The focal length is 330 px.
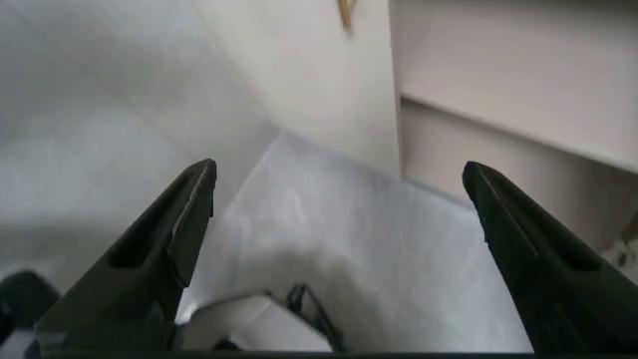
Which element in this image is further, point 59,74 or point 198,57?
point 198,57

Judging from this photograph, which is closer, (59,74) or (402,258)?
(59,74)

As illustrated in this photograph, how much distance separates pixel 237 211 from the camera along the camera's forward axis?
99.5 cm

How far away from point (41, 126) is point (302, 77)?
41.9 cm

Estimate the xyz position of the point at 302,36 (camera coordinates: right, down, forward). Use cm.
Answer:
(-2.0, -19.8, 44.9)

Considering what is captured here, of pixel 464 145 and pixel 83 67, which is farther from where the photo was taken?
pixel 464 145

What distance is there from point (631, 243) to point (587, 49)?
0.30m

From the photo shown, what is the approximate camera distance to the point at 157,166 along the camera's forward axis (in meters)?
0.72

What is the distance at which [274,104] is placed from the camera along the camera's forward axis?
71.8 cm

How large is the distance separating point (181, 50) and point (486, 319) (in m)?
0.86

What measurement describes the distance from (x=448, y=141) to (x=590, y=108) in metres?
0.33

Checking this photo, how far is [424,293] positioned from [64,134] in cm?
79.4

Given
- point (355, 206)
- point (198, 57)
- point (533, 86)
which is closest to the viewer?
point (533, 86)

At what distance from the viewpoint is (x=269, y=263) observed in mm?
906

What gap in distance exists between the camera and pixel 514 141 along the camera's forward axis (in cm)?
72.6

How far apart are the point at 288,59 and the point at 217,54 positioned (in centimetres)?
24.3

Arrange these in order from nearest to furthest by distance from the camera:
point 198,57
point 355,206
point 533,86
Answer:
point 533,86, point 198,57, point 355,206

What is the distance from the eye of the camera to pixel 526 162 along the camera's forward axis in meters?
0.70

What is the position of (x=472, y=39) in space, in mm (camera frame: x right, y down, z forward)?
(264, -239, 552)

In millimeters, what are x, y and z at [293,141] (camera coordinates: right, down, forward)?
(-74, -122, 1032)

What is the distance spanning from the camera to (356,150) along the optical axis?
2.259ft

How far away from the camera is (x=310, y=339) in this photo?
566 millimetres

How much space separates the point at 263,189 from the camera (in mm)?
1002
